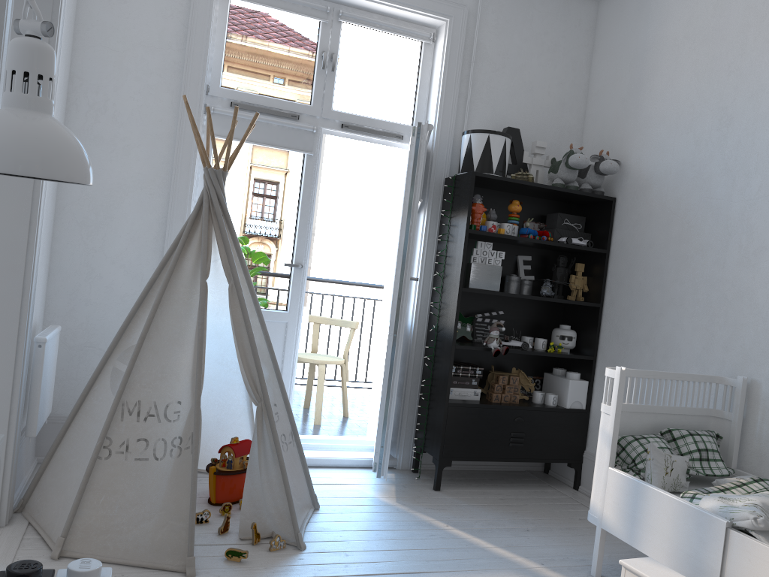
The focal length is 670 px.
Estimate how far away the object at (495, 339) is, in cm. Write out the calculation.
Edges: (494, 321), (503, 355)
True size ≈ 18.3 cm
Size in the image = √((503 - 494)² + (355 - 321)²) = 35 px
Distance = focal length × true size / size in the image = 670 × 18.3 / 35 = 350.3 cm
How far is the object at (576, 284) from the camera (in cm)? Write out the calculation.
Edges: (580, 263), (577, 301)
True size ≈ 22.2 cm
Size in the image = √((580 - 577)² + (301 - 263)²) = 38 px
Distance = focal length × true size / size in the image = 670 × 22.2 / 38 = 391.4 cm
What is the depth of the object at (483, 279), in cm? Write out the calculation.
Edges: (469, 275), (500, 279)
True size ≈ 17.4 cm
Size in the image = √((500 - 469)² + (279 - 275)²) = 31 px
Distance = focal length × true size / size in the image = 670 × 17.4 / 31 = 376.1 cm
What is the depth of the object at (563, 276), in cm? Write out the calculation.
Edges: (565, 255), (558, 298)
True size ≈ 25.5 cm
Size in the image = √((565 - 558)² + (298 - 255)²) = 44 px
Distance = focal length × true size / size in the image = 670 × 25.5 / 44 = 388.3 cm
